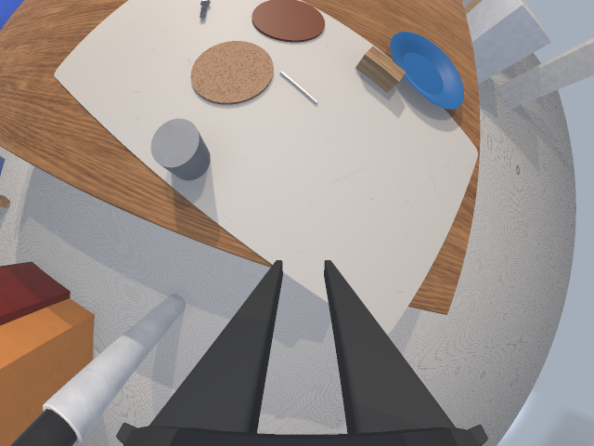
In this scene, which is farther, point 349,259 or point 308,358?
point 308,358

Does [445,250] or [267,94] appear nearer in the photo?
[267,94]

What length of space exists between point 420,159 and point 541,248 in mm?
2645

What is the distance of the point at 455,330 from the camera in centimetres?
117.2

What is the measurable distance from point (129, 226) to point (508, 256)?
2.443 m

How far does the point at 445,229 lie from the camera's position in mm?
265

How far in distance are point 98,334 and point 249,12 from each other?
1.403 metres

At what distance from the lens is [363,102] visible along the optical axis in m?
0.248

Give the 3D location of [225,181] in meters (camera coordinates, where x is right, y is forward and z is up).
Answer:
(-0.069, 0.219, 0.040)

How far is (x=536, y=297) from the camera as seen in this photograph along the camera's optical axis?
56.73 inches

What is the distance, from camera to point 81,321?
68.9 centimetres

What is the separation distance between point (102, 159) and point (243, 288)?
0.835m

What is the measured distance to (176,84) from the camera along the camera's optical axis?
0.687 feet

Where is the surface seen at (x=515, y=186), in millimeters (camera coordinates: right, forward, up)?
(1825, 1345, 306)

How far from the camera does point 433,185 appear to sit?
264 mm

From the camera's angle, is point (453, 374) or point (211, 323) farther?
point (453, 374)

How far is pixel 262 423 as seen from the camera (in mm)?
939

